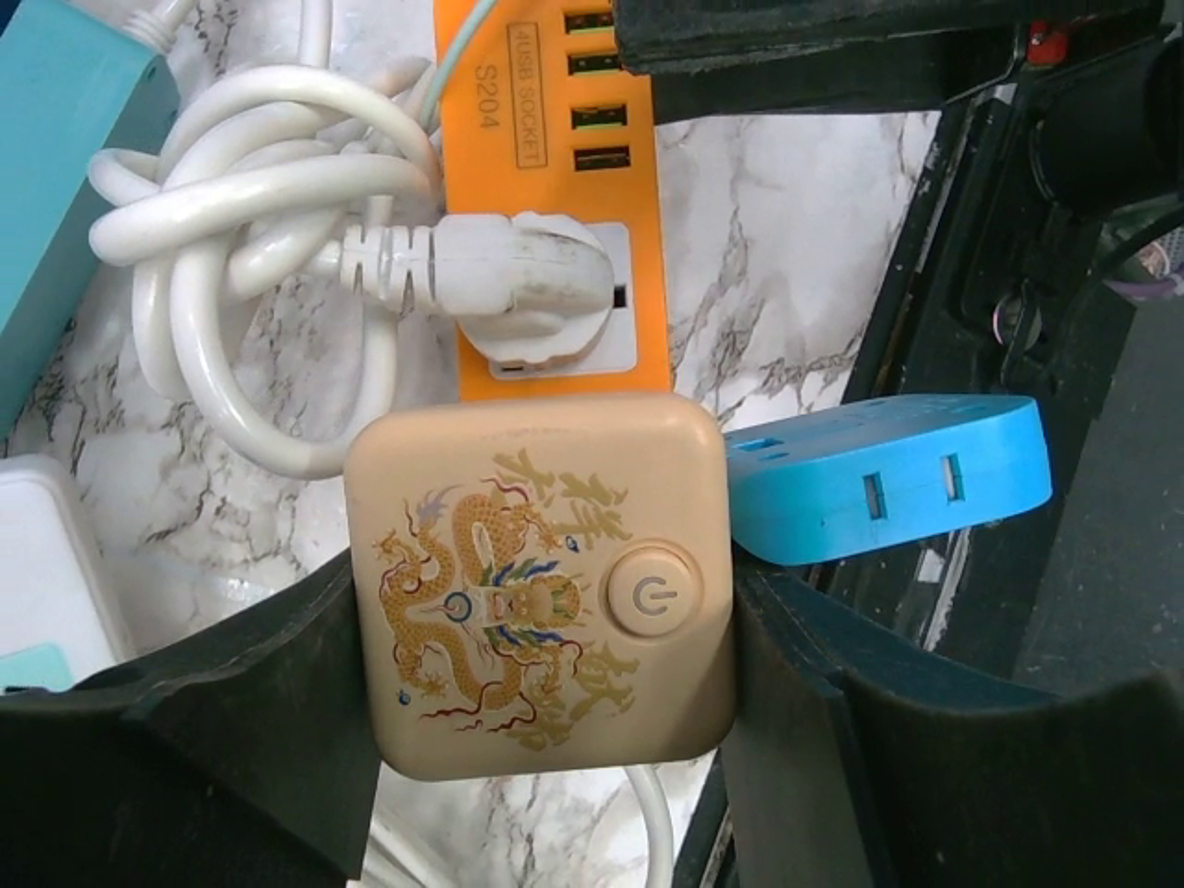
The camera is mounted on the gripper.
> If objects are stored in an array ordered by image column, with index 0 at the left, which gets index 0: the beige dragon-printed socket cube @ 537,583 or the blue block @ 888,481?
The beige dragon-printed socket cube
> For someone facing the lens head-on, which arm, right or left, could reach the blue block @ 888,481 without crossing their body?
Left
> In OpenGL-style texture coordinates with v = 0 at the bottom of the image, which has the greater v, the beige dragon-printed socket cube @ 537,583 or the white plug?
The white plug
